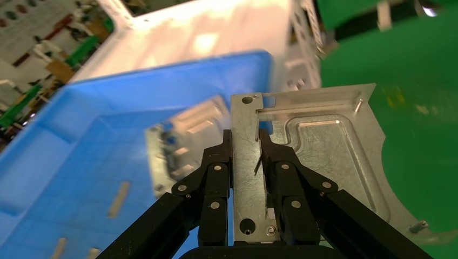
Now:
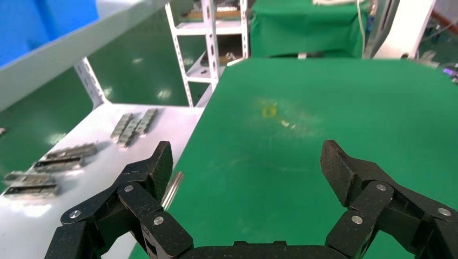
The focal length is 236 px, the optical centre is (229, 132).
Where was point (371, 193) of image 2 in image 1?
on the gripper
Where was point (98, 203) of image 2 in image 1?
on the gripper
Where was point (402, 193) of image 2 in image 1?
on the gripper
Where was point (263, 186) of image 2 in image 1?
[430, 186]
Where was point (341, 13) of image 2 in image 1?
out of view
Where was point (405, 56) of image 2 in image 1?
out of view
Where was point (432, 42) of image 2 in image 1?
out of view
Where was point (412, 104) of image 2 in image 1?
out of view
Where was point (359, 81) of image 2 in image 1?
out of view
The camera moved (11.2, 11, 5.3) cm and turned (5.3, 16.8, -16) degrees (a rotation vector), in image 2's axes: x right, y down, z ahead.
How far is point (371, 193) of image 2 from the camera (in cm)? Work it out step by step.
Same point in image 1: it moves with the camera, so can't triangulate
Estimated depth: about 9.9 cm
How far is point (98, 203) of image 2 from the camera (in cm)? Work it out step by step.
Same point in image 1: it moves with the camera, so can't triangulate
Estimated depth: about 9.9 cm
